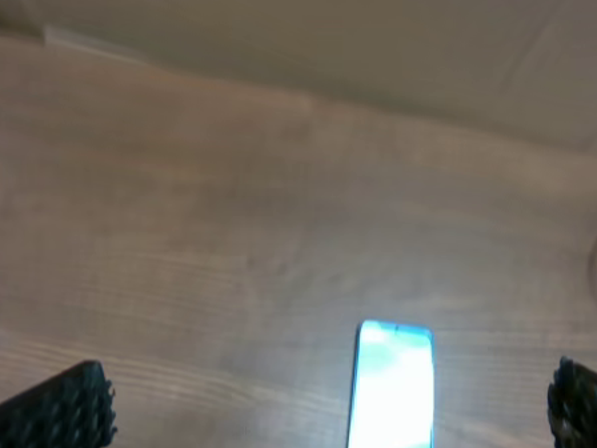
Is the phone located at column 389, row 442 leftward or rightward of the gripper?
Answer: Right.
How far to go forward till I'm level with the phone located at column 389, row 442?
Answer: About 194 mm.
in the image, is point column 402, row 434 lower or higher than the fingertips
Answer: Lower.
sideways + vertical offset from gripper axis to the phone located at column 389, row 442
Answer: Right 64 mm, then down 264 mm.
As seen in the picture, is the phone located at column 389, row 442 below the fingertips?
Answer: Yes.
